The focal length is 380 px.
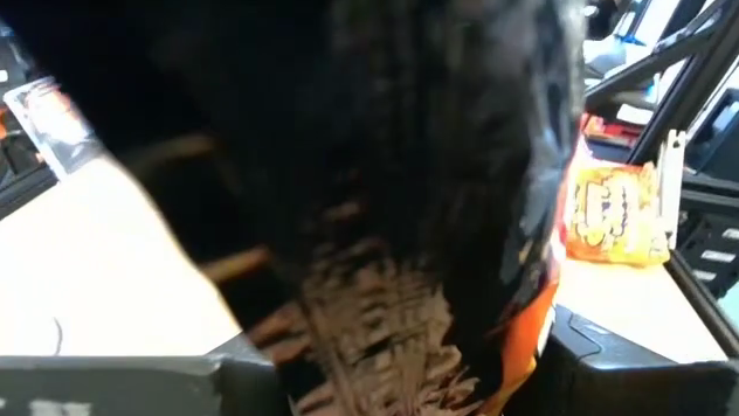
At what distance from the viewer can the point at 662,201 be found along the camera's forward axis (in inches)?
18.91

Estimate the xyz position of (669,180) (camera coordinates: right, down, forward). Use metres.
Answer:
(0.387, -0.035, 0.480)

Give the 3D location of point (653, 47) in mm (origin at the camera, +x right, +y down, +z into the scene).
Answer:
(336, -190, 443)

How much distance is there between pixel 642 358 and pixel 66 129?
50.7 cm

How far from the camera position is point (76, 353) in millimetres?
279

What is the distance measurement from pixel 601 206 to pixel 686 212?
0.774 ft

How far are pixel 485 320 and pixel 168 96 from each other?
0.181 ft

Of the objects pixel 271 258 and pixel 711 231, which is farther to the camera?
pixel 711 231

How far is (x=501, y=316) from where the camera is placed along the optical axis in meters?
0.06

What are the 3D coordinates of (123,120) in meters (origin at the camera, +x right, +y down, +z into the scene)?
(-0.025, -0.009, 0.039)

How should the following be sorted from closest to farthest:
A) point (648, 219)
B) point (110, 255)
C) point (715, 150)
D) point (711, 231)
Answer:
point (110, 255), point (648, 219), point (711, 231), point (715, 150)

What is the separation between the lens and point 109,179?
446mm

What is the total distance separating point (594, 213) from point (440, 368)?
442 mm

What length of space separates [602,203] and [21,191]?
63.6 cm

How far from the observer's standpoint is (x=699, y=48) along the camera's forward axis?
422 mm

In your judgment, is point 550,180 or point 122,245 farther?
point 122,245

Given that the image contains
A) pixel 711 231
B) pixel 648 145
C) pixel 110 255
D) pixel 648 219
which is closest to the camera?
pixel 110 255

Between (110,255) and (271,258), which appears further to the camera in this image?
(110,255)

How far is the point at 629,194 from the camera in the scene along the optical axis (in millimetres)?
433

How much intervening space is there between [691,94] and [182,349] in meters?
0.61

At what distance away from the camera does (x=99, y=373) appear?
0.116 feet

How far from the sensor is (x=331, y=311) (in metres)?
0.05

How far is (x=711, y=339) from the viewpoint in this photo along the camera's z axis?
36.0 centimetres
